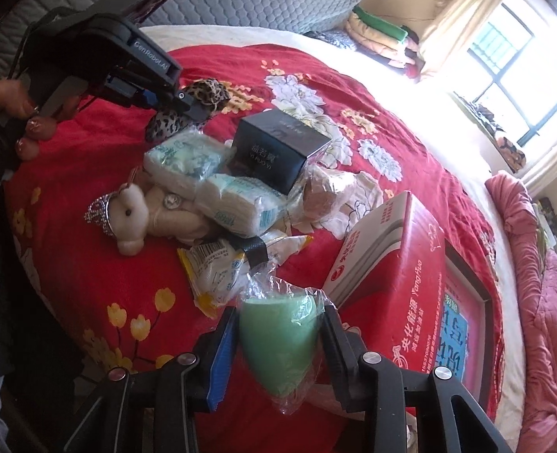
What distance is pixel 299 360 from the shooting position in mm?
98

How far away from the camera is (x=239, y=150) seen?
22.2 cm

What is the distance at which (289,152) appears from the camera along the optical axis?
0.659 feet

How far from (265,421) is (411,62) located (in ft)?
8.583

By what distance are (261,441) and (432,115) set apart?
149.2cm

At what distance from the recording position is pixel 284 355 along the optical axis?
9.7 centimetres

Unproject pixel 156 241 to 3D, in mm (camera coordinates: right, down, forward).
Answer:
(-93, 10, 168)

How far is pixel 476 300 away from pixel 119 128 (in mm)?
578

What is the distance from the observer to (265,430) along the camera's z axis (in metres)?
0.126

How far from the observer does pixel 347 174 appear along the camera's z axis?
9.47 inches

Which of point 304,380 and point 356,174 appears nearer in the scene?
point 304,380

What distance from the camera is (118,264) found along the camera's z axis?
0.148 meters

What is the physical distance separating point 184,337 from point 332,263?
147mm

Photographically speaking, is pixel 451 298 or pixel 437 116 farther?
pixel 437 116

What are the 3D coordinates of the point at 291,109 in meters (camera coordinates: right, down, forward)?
(0.022, -0.199, 0.376)

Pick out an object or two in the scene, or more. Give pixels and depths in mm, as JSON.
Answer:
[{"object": "black glossy box", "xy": [279, 148], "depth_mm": 203}, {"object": "cream teddy bear", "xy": [146, 221], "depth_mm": 154}, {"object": "red cardboard carton", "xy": [400, 272], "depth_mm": 134}, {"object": "red floral blanket", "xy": [91, 264], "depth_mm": 141}]

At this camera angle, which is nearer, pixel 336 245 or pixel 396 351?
pixel 396 351

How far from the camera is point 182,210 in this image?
6.63 inches
